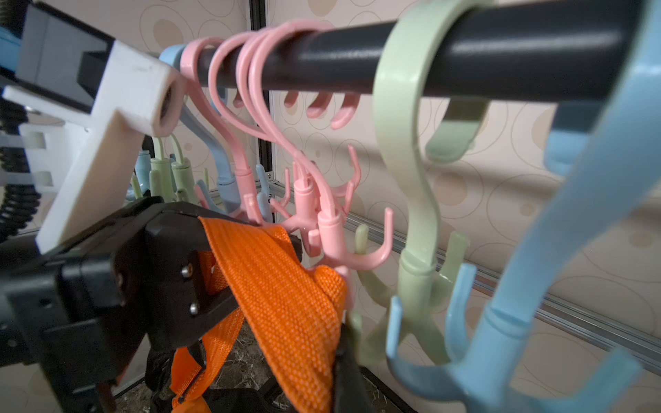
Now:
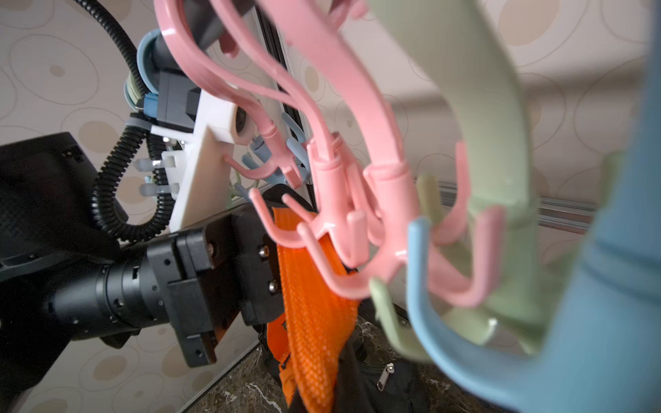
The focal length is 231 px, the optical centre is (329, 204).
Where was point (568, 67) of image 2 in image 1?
[488, 166]
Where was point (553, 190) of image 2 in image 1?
[467, 254]
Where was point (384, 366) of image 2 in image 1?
on the gripper
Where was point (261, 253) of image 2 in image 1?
moved
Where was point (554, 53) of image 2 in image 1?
[481, 153]
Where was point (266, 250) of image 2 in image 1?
moved
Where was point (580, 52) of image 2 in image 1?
[496, 158]
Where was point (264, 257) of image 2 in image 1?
moved
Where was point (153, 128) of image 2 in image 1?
moved
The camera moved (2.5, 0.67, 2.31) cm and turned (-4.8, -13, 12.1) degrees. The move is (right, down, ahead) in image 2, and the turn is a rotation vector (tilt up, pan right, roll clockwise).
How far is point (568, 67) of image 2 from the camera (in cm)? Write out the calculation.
Match in image 1: (488, 166)
Lens distortion: small, but non-square pixels can throw off triangulation
Estimated depth ≈ 27.3 cm
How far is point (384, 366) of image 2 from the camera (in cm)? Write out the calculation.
Match in image 1: it moves with the camera, so can't triangulate
Estimated depth ≈ 7.0 cm
